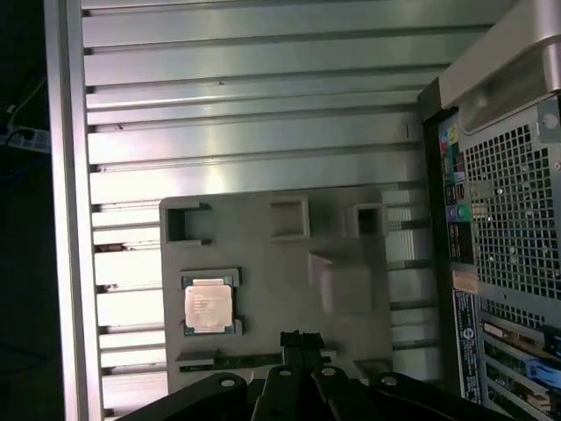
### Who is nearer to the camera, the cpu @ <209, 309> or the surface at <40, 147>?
The cpu @ <209, 309>

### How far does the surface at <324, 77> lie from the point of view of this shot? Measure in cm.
Roughly 35.3 centimetres

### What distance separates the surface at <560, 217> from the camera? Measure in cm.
Roughly 19.9 centimetres

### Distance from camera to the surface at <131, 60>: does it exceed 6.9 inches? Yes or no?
Yes

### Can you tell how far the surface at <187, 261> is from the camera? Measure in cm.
Roughly 33.3 centimetres

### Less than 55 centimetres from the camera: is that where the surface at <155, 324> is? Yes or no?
Yes

